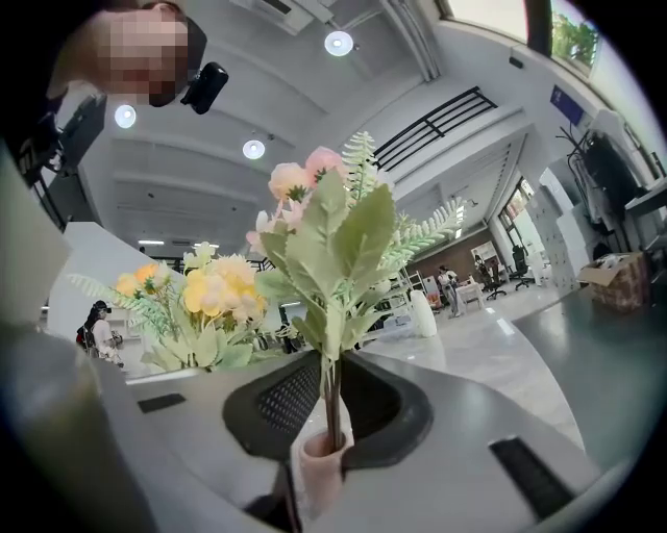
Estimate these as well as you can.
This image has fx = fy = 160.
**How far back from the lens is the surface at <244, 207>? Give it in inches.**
approx. 208.9 in

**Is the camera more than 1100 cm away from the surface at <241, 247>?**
no

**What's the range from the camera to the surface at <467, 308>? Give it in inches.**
approx. 119.3 in

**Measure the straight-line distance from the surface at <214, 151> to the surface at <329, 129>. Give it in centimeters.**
approx. 331.5 cm

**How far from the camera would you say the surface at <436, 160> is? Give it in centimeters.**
approx. 169.7 cm

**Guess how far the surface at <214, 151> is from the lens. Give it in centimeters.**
approx. 312.7 cm

